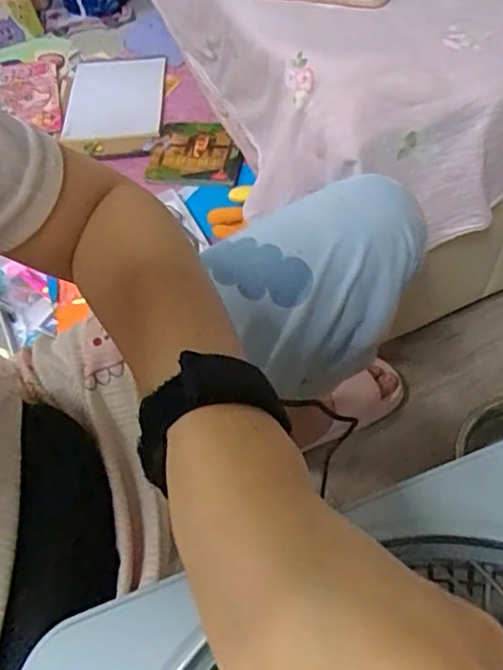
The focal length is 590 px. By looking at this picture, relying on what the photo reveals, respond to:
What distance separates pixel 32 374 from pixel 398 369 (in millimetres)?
615

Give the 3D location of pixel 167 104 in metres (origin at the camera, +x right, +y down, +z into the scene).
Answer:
(-0.195, -0.540, 1.366)

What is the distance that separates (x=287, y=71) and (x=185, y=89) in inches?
31.61

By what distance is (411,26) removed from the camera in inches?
24.36

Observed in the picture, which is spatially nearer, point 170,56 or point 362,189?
point 362,189

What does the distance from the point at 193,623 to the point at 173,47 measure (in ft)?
4.556

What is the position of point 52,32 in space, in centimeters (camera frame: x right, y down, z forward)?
(-51.0, -77.7, 150.7)

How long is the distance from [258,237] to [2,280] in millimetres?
738

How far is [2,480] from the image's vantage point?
38.3cm

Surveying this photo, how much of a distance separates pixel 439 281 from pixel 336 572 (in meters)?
0.715

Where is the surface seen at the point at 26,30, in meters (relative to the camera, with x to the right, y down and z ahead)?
(-0.559, -0.761, 1.468)

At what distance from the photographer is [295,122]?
638 millimetres

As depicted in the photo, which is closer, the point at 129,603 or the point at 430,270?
the point at 129,603

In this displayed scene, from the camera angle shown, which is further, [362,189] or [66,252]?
[362,189]

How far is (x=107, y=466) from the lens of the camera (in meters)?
0.456

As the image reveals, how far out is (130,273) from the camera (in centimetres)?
30.1

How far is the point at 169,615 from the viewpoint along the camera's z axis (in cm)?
28.4

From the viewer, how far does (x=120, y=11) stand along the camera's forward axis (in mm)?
1524

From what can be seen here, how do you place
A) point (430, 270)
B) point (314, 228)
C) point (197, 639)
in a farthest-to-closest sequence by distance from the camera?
point (430, 270) > point (314, 228) > point (197, 639)

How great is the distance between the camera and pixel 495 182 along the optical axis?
2.170ft

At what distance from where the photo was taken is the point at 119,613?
11.38 inches

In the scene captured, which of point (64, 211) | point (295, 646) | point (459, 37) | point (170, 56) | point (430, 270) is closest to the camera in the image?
point (295, 646)

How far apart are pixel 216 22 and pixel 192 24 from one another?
11.4 centimetres
